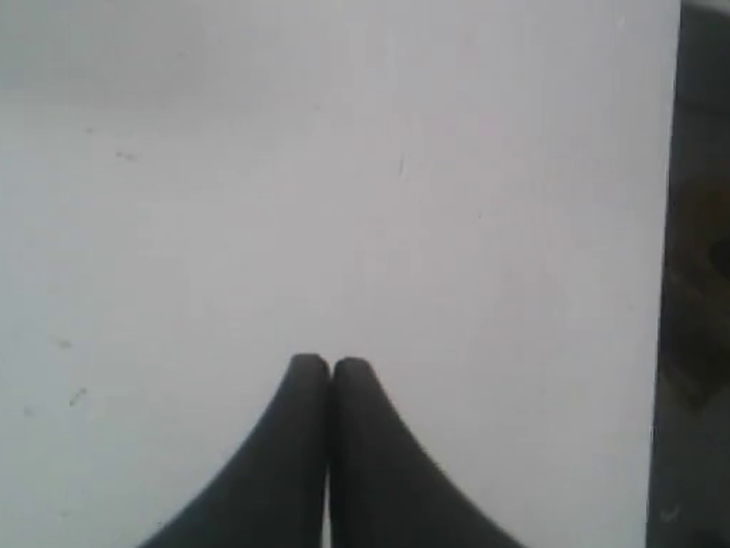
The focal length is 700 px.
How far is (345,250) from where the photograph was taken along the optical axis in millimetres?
299

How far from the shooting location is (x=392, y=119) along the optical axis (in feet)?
1.012

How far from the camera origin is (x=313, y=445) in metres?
0.091

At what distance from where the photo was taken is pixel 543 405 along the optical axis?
323 mm

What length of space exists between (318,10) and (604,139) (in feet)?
0.492

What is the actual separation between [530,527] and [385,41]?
0.735 feet

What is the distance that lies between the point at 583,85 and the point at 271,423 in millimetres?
294

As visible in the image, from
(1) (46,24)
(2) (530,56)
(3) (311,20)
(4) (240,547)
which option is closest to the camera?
(4) (240,547)

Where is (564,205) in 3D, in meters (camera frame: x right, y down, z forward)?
(0.094, -0.033, 0.333)

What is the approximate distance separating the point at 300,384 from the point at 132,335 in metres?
0.182

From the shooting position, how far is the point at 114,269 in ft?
0.882

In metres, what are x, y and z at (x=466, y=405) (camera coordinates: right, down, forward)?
(0.044, 0.057, 0.312)

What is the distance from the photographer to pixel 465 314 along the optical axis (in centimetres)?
31.4

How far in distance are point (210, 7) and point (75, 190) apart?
0.308 ft

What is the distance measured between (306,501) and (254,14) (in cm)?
25.5

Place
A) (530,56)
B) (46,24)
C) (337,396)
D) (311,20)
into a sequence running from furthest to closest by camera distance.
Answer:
1. (530,56)
2. (311,20)
3. (46,24)
4. (337,396)

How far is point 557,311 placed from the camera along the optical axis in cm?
32.8

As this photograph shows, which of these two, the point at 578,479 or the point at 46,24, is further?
the point at 578,479

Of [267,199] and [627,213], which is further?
[627,213]

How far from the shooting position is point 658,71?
1.162 ft

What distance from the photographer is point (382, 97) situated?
0.308m

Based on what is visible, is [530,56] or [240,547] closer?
[240,547]

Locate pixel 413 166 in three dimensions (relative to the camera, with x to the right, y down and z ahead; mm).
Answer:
(22, -48, 310)
